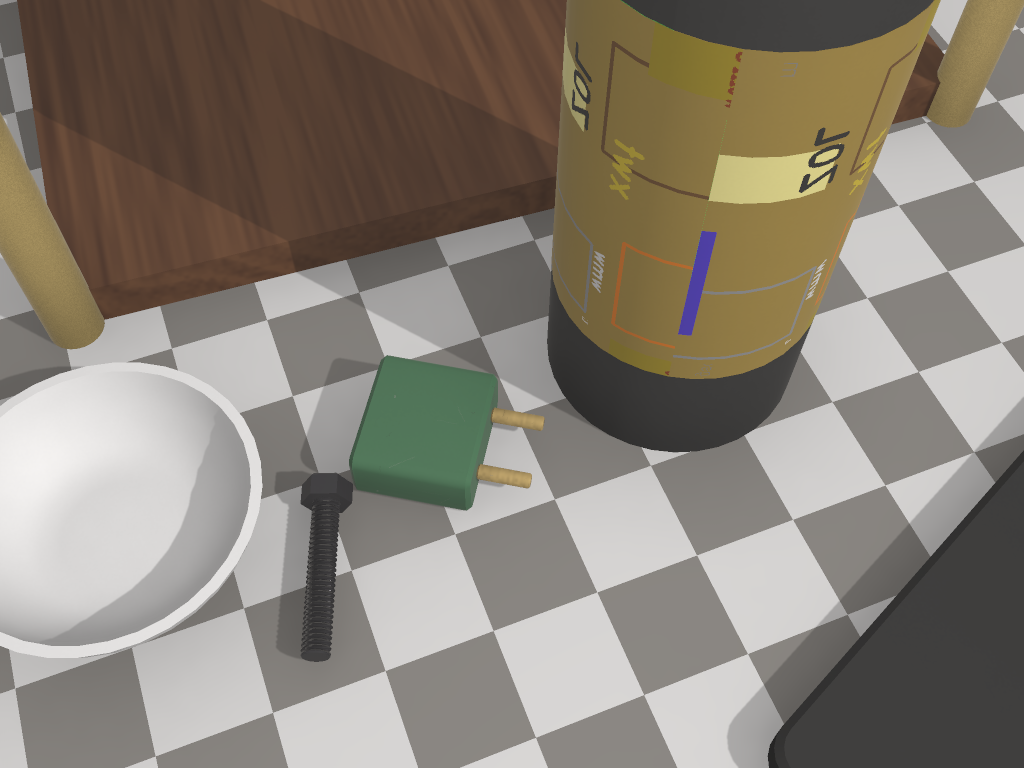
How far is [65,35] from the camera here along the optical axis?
0.404 meters

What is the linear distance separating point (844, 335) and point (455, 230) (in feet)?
0.426

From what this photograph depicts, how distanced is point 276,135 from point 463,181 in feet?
0.217

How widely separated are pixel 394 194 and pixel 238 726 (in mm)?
170

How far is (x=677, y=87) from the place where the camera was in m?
0.219

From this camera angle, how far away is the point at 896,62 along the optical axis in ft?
0.722

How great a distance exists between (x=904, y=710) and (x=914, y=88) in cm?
21.9

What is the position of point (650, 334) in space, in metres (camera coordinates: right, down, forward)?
(0.035, -0.013, 0.286)

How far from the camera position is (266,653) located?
0.299 meters

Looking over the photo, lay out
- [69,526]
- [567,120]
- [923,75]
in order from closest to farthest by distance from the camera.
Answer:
[567,120] < [69,526] < [923,75]

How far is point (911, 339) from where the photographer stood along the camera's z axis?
0.355 meters

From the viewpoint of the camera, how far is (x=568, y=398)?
0.341 m

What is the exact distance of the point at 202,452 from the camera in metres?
0.321

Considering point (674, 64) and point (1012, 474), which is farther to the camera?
point (1012, 474)

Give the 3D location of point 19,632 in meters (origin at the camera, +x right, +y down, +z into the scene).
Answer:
(-0.123, 0.062, 0.283)

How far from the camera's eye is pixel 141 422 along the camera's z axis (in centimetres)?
32.4

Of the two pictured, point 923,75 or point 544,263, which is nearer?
point 544,263
